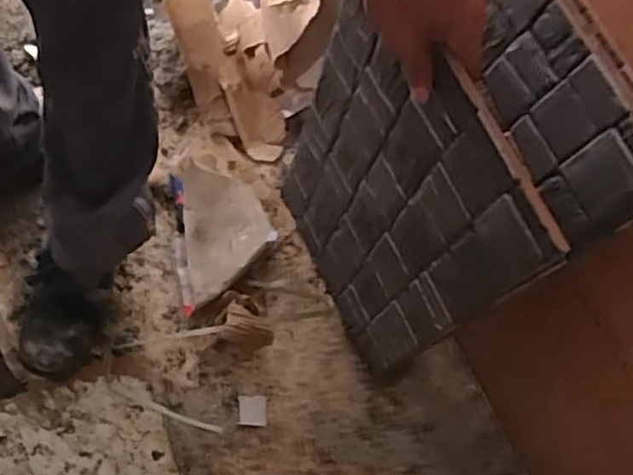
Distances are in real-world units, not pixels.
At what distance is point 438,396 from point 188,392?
0.342 m

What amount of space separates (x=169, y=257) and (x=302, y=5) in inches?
15.14

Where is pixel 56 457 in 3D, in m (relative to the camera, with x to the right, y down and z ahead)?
(-0.330, 0.279, 0.790)

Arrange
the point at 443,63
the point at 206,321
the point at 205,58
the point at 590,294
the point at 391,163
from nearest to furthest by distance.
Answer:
1. the point at 443,63
2. the point at 391,163
3. the point at 590,294
4. the point at 206,321
5. the point at 205,58

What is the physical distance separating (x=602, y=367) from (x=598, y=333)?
37mm

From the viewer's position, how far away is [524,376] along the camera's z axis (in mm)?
884

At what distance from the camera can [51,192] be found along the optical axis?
75.7 cm

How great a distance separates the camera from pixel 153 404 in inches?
33.01

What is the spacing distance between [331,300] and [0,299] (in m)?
0.462

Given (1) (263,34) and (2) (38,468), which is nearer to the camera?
(2) (38,468)

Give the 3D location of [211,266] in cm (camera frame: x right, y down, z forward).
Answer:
(-14.7, 4.2, 93.5)

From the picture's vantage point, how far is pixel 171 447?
83.0cm

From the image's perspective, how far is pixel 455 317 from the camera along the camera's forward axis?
26.93 inches

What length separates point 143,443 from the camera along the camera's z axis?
0.821 m

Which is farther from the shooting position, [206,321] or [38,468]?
[206,321]

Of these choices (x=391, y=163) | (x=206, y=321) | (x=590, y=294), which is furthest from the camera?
(x=206, y=321)

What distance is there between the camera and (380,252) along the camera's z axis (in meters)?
0.779

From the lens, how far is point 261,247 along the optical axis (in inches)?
37.97

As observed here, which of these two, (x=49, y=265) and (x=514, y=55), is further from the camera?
(x=49, y=265)

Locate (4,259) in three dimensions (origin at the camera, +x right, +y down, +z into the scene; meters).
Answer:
(-0.433, 0.027, 0.885)

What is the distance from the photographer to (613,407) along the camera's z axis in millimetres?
772

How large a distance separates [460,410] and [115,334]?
0.483 meters

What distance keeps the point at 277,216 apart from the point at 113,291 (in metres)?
0.267
